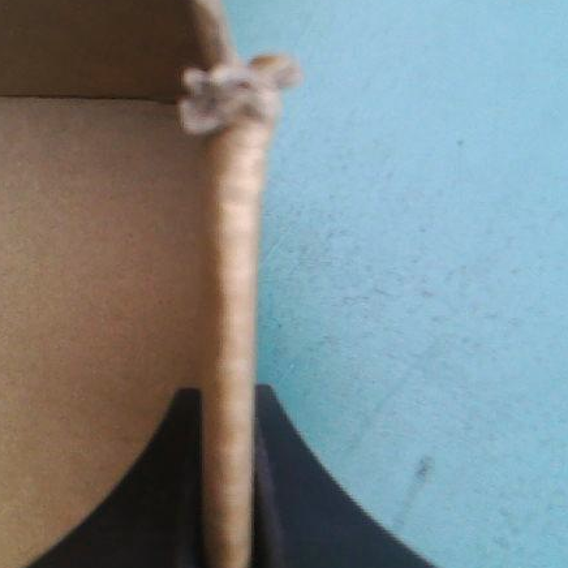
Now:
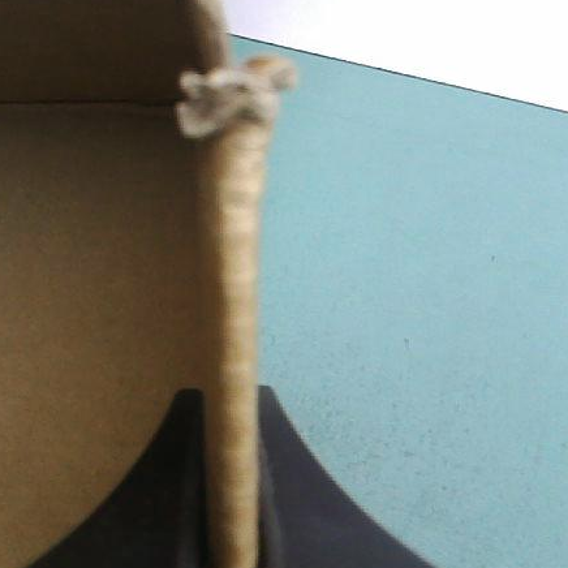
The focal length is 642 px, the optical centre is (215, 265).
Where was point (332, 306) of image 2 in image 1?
[361, 82]
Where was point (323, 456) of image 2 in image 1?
[312, 286]
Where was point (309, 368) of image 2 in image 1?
[313, 167]
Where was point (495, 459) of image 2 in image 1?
[547, 311]
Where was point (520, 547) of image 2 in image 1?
[552, 424]
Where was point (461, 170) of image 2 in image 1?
out of view
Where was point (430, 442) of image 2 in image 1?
[462, 281]
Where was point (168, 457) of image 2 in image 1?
on the gripper
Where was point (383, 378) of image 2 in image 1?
[414, 190]
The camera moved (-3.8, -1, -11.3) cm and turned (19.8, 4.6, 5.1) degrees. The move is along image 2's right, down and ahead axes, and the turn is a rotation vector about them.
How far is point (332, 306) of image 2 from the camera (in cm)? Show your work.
In image 1: (361, 82)
Lens distortion: small
Corrected for the turn = (361, 82) rotated by (-19.8, -4.6, -5.1) degrees = (296, 300)
Shift in x = 296 - 332 = -36 px
Pixels from centre = 296 - 215 = 81 px
Depth = (focal length × move right - pixels from centre × move ahead) / shift = (642 × (-3.8) - 81 × (-11.3)) / (-36) = (-2439.6 - (-915.3)) / (-36) = -1524.3 / (-36) = 42.3 cm
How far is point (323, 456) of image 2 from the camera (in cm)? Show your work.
In image 1: (312, 286)
Lens distortion: small
Corrected for the turn = (312, 286) rotated by (-19.8, -4.6, -5.1) degrees = (276, 511)
Shift in y = 511 - 456 = 55 px
Pixels from centre = 511 - 265 = 246 px
Depth = (focal length × move down - pixels from centre × move ahead) / shift = (642 × (-1) - 246 × (-11.3)) / 55 = (-642 - (-2779.8)) / 55 = 2137.8 / 55 = 38.9 cm
